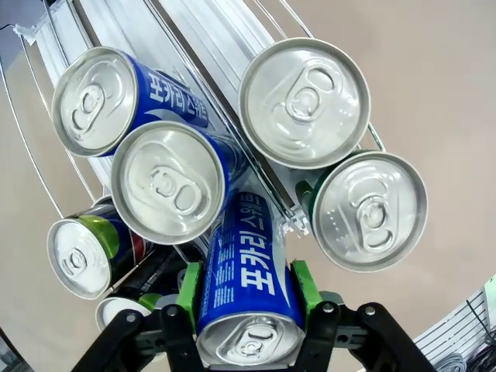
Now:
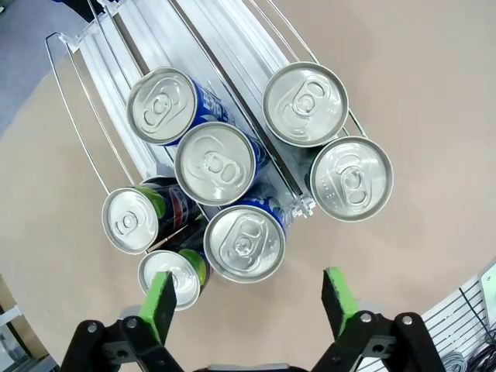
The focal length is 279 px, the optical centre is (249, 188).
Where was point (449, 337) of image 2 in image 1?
[449, 340]
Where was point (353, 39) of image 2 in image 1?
[354, 17]
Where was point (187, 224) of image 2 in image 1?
[153, 252]
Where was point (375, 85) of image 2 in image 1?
[381, 72]
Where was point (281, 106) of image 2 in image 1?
[269, 105]
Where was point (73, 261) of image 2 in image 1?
[42, 279]
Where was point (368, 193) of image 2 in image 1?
[393, 232]
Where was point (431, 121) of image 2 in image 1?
[445, 116]
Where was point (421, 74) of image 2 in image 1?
[433, 60]
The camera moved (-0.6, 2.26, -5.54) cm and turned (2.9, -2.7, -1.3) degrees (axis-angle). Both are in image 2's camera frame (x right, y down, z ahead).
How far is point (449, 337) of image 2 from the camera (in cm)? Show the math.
In image 1: (449, 340)
Lens distortion: too large to triangulate
Depth by eye ≈ 43.2 cm
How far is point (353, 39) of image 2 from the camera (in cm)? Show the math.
In image 1: (354, 17)
Lens distortion: too large to triangulate
Depth by eye ≈ 27.5 cm
